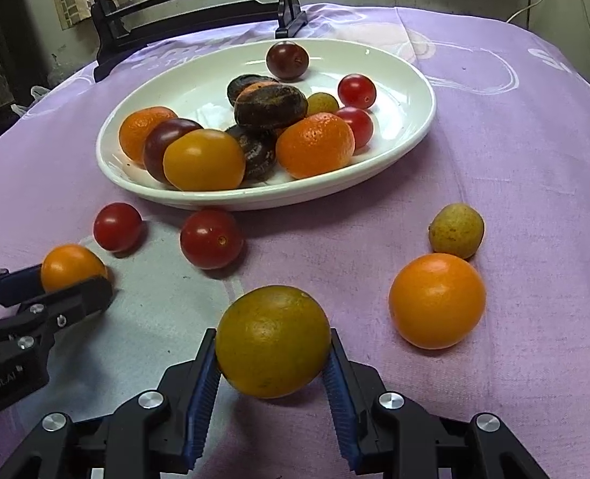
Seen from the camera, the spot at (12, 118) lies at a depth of 114.0 cm.
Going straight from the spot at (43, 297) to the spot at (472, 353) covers 18.9 cm.
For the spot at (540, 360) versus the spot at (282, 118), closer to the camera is the spot at (540, 360).
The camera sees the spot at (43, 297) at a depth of 11.6 cm.
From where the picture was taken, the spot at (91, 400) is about 12.0 cm away.
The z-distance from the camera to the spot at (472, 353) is 11.8 cm.
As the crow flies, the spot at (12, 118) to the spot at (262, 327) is 187.3 cm.
